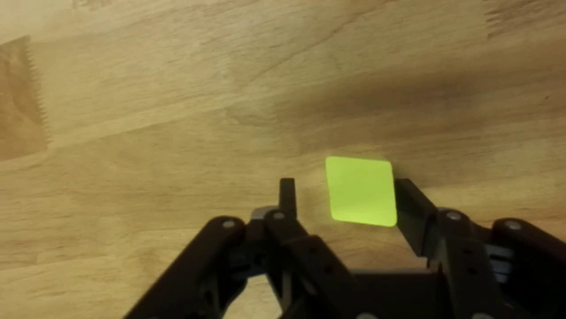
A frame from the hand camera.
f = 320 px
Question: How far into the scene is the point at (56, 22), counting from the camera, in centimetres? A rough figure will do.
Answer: 21

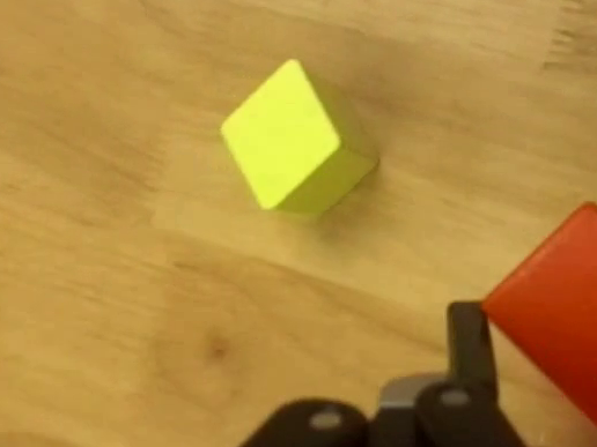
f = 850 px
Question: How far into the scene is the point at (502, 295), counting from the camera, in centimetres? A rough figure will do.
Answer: 15

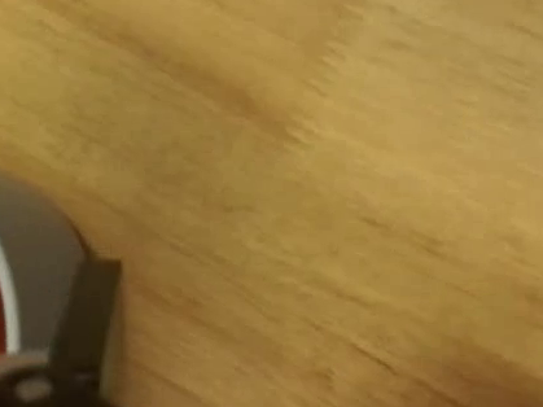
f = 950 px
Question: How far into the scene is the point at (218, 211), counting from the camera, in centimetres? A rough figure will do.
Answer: 23

